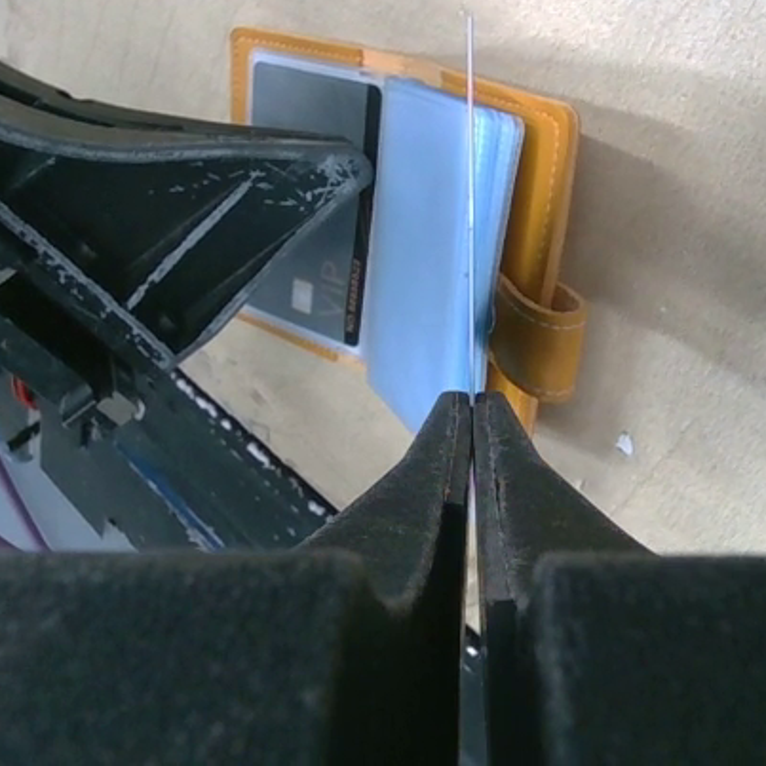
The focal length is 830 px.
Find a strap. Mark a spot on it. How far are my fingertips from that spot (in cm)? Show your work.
Where the fingertips would meet: pixel (472, 408), depth ≈ 15.0 cm
Strap: pixel (535, 343), depth ≈ 19.6 cm
Ahead = object depth - fingertip depth = 19.6 - 15.0 = 4.6 cm
Right of the fingertips ≈ 1.4 cm
Down from the fingertips ≈ -1.1 cm
Straight-line distance = sqrt(ahead^2 + right^2 + down^2) = sqrt(4.6^2 + 1.4^2 + (-1.1)^2) = 4.9 cm
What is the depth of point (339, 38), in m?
0.255
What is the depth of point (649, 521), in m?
0.225
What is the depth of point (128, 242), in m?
0.211
